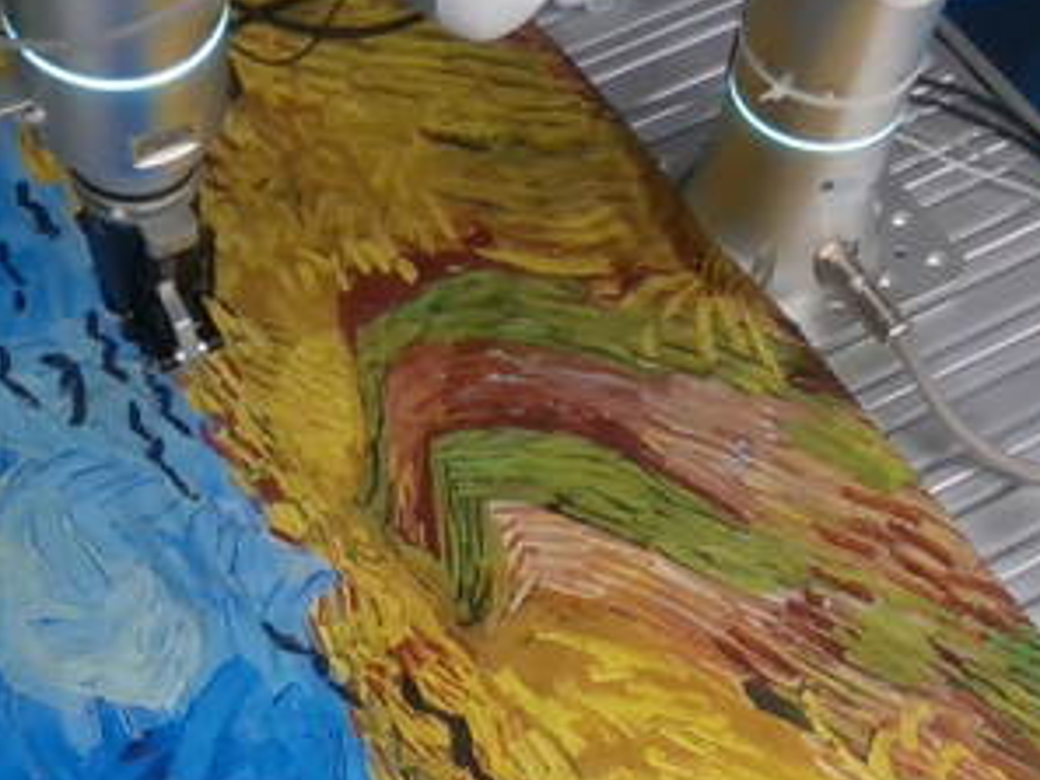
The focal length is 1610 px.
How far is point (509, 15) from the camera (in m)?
0.687
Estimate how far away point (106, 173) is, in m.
0.760
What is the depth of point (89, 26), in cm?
66.6
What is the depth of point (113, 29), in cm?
66.9
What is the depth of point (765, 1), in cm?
105.1
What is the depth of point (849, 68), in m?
1.039
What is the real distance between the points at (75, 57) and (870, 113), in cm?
59.9
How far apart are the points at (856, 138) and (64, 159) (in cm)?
58.1
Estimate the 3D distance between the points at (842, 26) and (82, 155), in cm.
51.5
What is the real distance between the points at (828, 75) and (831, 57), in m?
0.015
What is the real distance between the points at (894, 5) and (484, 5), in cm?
43.0
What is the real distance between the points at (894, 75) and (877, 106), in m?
0.027
